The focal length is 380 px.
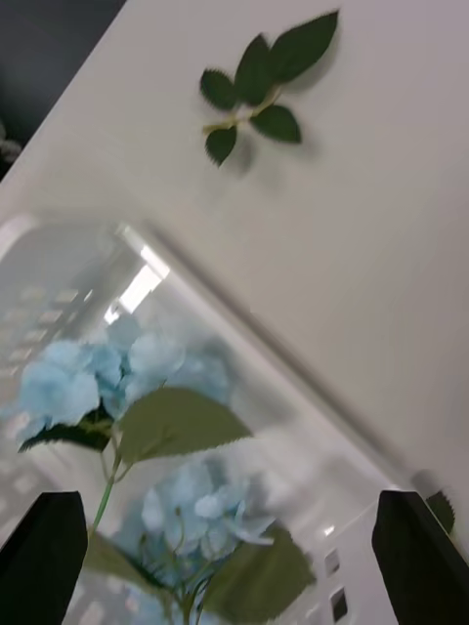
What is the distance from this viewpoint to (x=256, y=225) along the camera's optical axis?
33.5cm

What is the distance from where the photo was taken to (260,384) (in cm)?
34.2

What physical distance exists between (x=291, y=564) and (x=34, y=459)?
26.6cm

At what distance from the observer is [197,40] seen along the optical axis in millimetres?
332

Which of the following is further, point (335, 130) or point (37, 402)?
point (335, 130)

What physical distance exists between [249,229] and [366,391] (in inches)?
6.79

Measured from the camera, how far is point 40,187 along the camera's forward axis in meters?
0.370

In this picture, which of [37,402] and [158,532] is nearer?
[37,402]

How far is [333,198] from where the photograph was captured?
12.65 inches

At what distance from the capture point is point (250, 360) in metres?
0.342

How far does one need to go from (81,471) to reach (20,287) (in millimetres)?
197

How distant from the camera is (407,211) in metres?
0.311

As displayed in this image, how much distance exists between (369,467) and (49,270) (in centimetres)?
30.5

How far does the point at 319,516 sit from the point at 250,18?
43.8 cm

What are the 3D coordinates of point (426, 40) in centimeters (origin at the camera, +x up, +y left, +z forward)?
(21.6, -15.3, 29.9)

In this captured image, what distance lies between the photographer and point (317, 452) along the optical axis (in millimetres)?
337

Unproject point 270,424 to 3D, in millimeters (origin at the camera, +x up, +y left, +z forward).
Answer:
(-100, -34, 343)

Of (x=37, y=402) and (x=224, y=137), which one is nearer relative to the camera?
(x=37, y=402)

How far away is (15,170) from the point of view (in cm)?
37.4

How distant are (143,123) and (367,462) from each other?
0.355m

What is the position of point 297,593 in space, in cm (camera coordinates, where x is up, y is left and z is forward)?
(-23.5, -5.4, 31.6)
